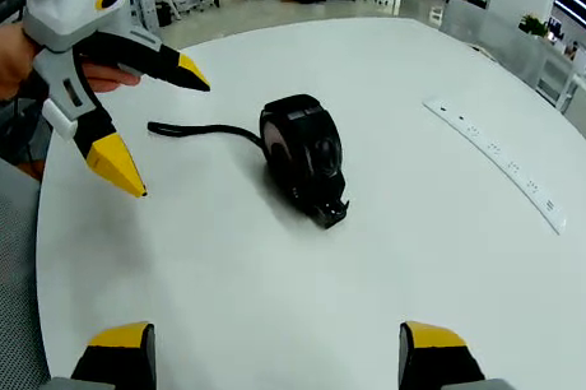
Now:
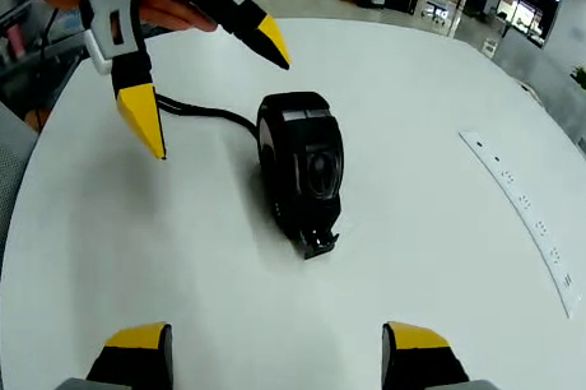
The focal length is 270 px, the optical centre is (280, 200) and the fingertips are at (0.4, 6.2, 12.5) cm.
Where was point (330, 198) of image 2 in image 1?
[335, 174]
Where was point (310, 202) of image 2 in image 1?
[318, 182]
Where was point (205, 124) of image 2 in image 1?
[205, 140]
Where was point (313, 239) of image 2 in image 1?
[329, 210]
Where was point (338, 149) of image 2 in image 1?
[334, 134]
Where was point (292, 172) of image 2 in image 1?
[304, 158]
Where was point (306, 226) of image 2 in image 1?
[319, 201]
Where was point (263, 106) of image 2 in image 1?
[265, 112]
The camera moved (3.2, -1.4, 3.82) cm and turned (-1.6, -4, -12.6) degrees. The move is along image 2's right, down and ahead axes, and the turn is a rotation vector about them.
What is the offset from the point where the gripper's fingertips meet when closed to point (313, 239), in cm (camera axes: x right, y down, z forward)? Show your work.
Same point in image 1: (329, 210)
Lens distortion: small
Corrected for the turn = (329, 210) rotated by (1.6, 4, 12.6) degrees = (346, 215)
Disparity in x = 346 − 313 = 33 px
Pixels from centre = 346 − 280 = 66 px
Depth = (focal length × move right − pixels from centre × move ahead) ÷ disparity = (270 × 3.2 − 66 × 3.82) ÷ 33 = (864 − 252.12) ÷ 33 = 611.88 ÷ 33 = 18.5 cm
Right of the camera = (x − centre x) × depth ÷ focal length = (313 − 280) × 18.5 ÷ 270 = 2.3 cm
Down from the camera = (y − centre y) × depth ÷ focal length = (239 − 200) × 18.5 ÷ 270 = 2.7 cm
From the fingertips = (right, down, depth) − fingertips = (2.3, 2.7, 18.5) − (0.4, 6.2, 12.5) = (1.9, -3.5, 6.0) cm
Would the fingertips close on that exact spot? no
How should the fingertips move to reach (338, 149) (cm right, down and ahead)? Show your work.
Same point in image 1: (334, 134)
Lens distortion: small
Corrected for the turn = (334, 134) rotated by (1.6, 4, 12.6) degrees = (369, 141)
Disparity in x = 369 − 338 = 31 px
Pixels from centre = 369 − 280 = 89 px
Depth = (focal length × move right − pixels from centre × move ahead) ÷ disparity = (270 × 3.2 − 89 × 3.82) ÷ 31 = (864 − 339.98) ÷ 31 = 524.02 ÷ 31 = 16.9 cm
Right of the camera = (x − centre x) × depth ÷ focal length = (338 − 280) × 16.9 ÷ 270 = 3.6 cm
Down from the camera = (y − centre y) × depth ÷ focal length = (149 − 200) × 16.9 ÷ 270 = -3.2 cm
From the fingertips = (right, down, depth) − fingertips = (3.6, -3.2, 16.9) − (0.4, 6.2, 12.5) = (3.2, -9.4, 4.4) cm
Would the fingertips close on that exact spot? no
